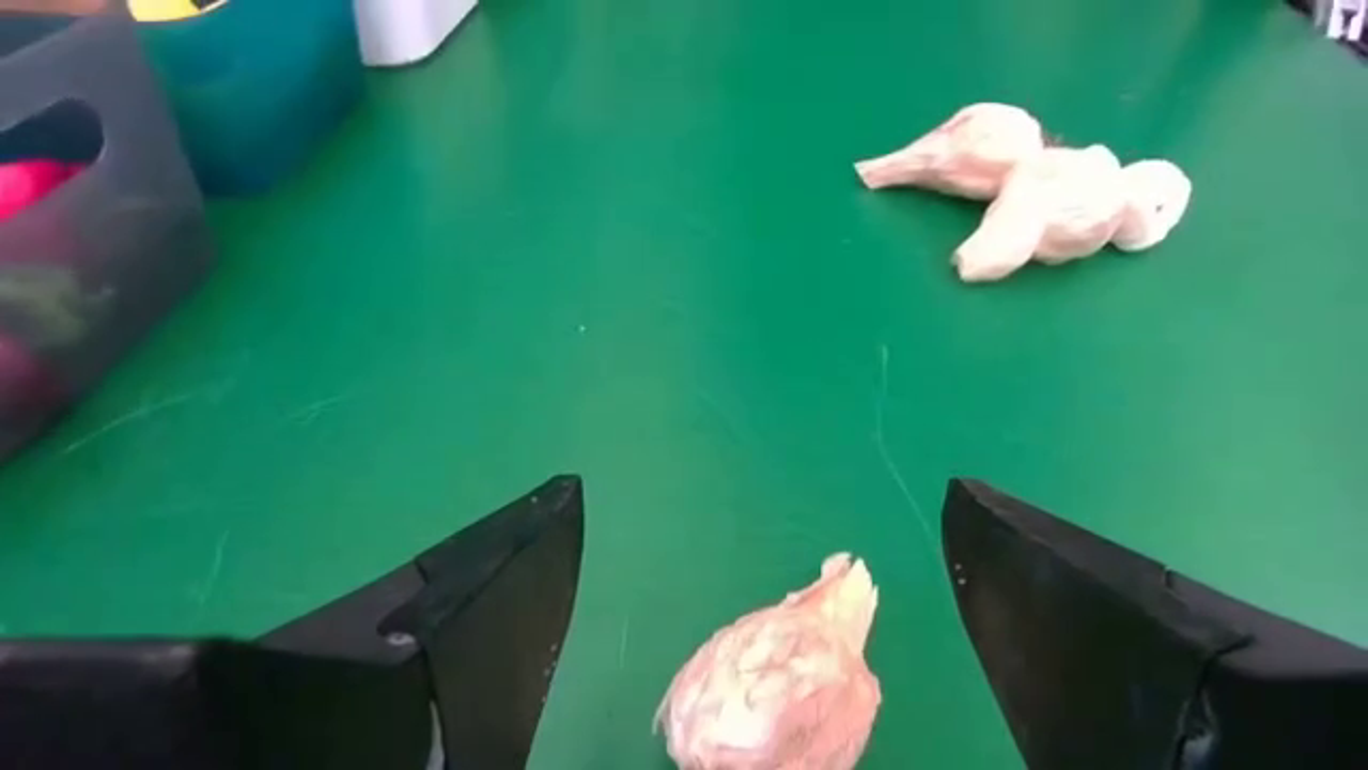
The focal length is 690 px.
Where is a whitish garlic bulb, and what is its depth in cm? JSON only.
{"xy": [956, 161], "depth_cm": 27.6}
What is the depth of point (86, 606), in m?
0.165
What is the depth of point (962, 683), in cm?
16.3
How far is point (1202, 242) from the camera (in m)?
0.287
